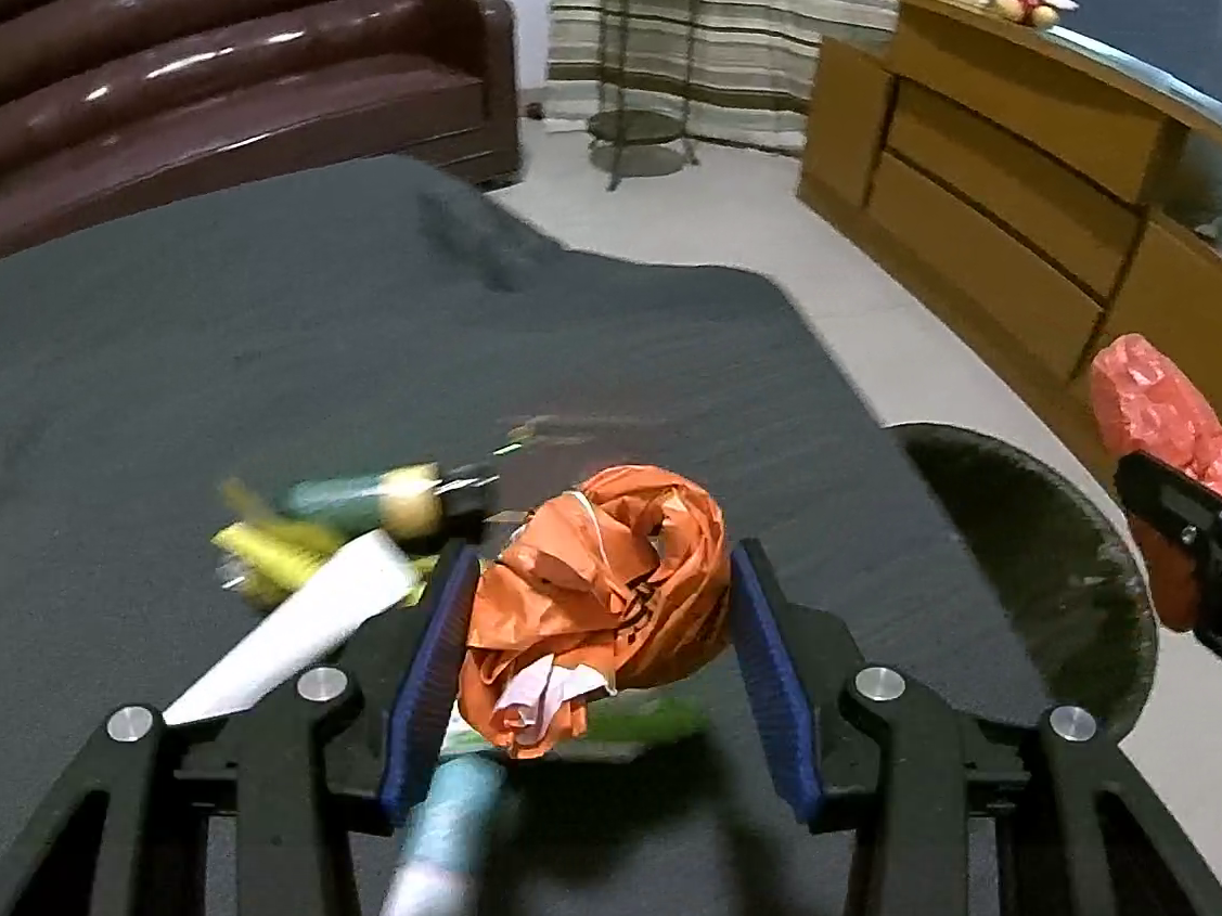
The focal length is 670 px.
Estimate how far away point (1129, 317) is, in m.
0.844
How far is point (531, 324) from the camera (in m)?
0.294
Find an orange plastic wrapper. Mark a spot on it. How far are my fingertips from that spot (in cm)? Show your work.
Where the fingertips would meet: pixel (606, 570), depth: about 13.1 cm
Orange plastic wrapper: pixel (614, 580), depth: about 10.6 cm
Forward = object depth - fingertip depth = 10.6 - 13.1 = -2.5 cm
Right of the fingertips: about 0.1 cm
Down from the fingertips: about -0.5 cm
Distance = sqrt(forward^2 + right^2 + down^2) = sqrt((-2.5)^2 + 0.1^2 + (-0.5)^2) = 2.6 cm
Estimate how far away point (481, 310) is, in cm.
30.3
